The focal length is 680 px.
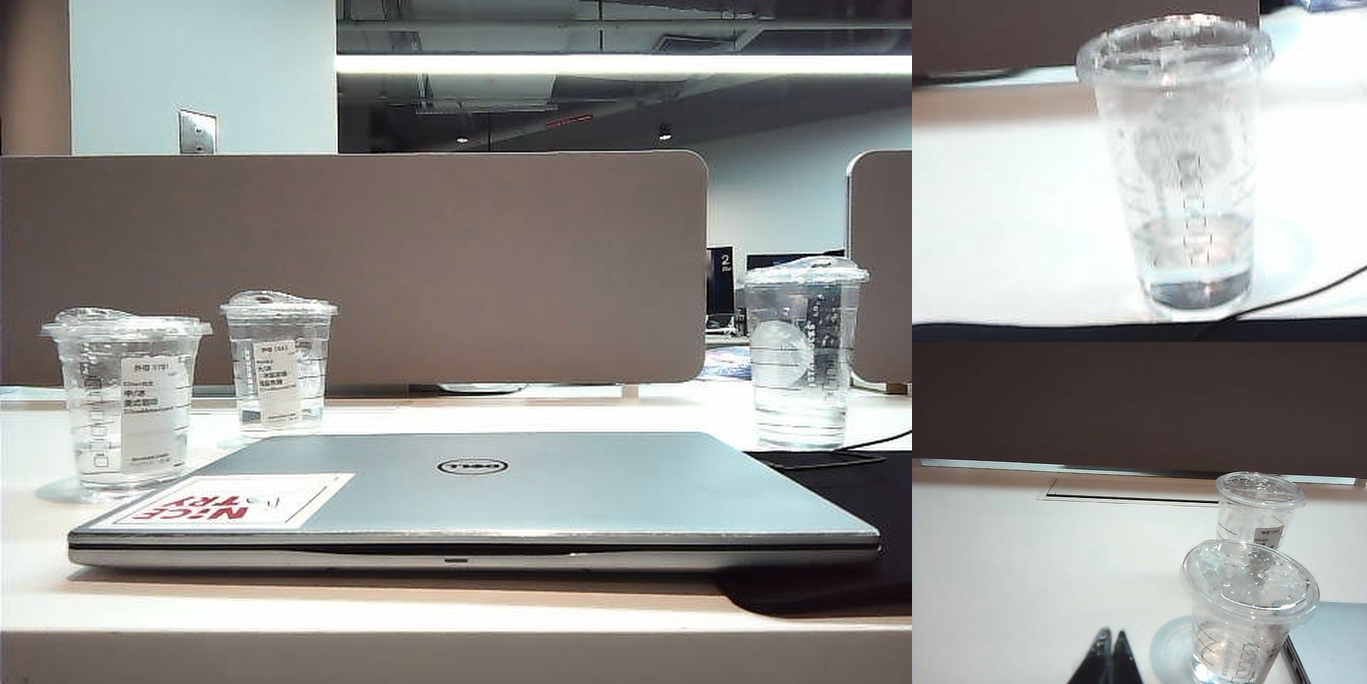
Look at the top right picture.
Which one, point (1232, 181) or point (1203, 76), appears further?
point (1232, 181)

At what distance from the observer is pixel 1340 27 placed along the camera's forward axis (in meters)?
0.85

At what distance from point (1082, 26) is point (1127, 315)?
1.353 feet

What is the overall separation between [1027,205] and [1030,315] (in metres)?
0.13

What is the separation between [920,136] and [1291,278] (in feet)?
1.32

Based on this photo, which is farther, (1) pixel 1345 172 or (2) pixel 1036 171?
(2) pixel 1036 171

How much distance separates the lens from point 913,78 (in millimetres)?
807

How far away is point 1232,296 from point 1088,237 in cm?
12.8

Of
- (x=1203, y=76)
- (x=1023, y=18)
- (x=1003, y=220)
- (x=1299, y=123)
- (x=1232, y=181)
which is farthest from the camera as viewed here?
(x=1023, y=18)

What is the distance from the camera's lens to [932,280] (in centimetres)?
43.9

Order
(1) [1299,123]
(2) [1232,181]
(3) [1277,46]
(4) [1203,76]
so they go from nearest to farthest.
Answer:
(4) [1203,76] → (2) [1232,181] → (1) [1299,123] → (3) [1277,46]

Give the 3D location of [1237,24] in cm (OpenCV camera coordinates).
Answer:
(5.0, -7.4, 33.9)

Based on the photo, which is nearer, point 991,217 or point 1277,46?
point 991,217

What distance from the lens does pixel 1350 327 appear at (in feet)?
1.10

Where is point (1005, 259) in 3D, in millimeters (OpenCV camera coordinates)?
(-86, 57, 451)

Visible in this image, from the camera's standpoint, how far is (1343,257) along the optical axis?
1.328 feet

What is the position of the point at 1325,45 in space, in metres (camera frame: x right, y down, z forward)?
(0.219, -0.148, 0.782)

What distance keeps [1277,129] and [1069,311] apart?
0.28 meters

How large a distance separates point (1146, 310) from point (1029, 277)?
8.5cm

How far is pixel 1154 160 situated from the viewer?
1.055ft

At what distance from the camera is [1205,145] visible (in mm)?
316

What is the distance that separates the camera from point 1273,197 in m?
0.48

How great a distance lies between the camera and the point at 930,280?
44.0cm
